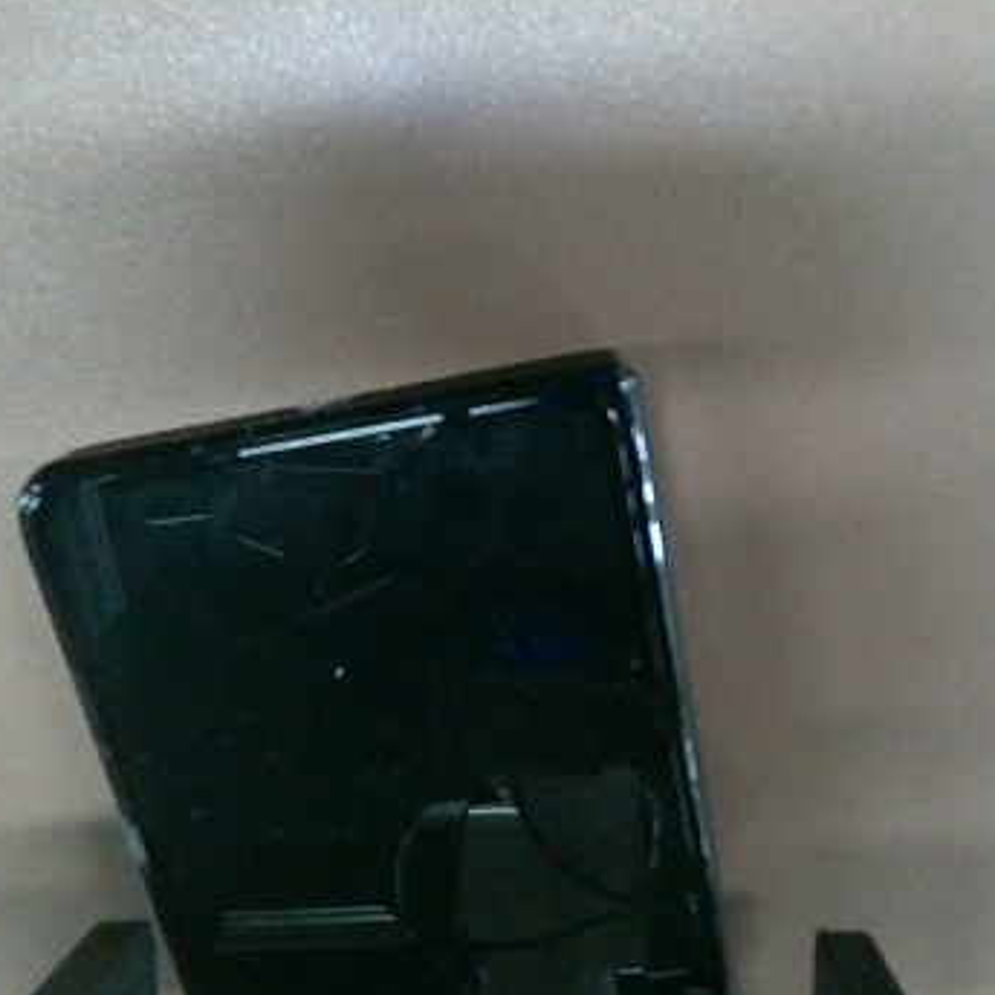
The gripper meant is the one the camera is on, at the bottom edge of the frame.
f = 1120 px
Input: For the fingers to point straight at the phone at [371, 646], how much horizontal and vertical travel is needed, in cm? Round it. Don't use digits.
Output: One centimetre left / five centimetres up.
